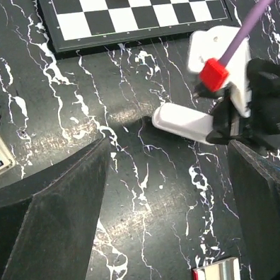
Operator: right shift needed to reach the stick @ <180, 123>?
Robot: yep
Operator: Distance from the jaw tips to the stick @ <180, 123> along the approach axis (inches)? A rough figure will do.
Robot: 5 inches
